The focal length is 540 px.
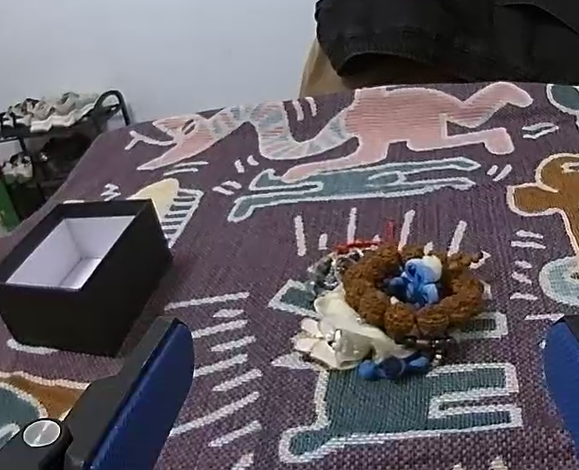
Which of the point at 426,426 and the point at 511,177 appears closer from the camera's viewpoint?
the point at 426,426

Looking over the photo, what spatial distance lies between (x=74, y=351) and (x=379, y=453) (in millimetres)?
232

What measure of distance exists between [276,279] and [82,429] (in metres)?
0.318

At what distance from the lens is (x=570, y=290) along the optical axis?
1.039ft

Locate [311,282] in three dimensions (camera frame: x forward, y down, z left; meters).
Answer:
(0.376, 0.033, -0.015)

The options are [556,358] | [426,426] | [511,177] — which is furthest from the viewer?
[511,177]

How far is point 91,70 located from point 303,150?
5.625ft

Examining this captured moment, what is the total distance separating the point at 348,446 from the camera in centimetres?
26.0

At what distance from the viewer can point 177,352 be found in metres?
0.111

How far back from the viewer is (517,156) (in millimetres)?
478

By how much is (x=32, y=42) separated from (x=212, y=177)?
1.853 m

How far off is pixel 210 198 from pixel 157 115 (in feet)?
5.398

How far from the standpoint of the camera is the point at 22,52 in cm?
198.6

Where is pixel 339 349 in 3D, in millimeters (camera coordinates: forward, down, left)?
(312, 68, -28)

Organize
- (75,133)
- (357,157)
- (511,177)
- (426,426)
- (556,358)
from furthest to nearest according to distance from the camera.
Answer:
(75,133), (357,157), (511,177), (426,426), (556,358)

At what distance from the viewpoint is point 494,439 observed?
0.786 ft

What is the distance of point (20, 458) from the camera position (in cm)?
7.4

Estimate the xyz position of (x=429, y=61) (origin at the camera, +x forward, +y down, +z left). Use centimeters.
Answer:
(73.5, -25.3, -20.2)

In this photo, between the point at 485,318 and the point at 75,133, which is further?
the point at 75,133

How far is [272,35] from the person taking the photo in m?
1.801

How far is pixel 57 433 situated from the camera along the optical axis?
79 millimetres

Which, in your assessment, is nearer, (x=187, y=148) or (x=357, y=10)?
(x=187, y=148)

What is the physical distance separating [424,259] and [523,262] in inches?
3.17
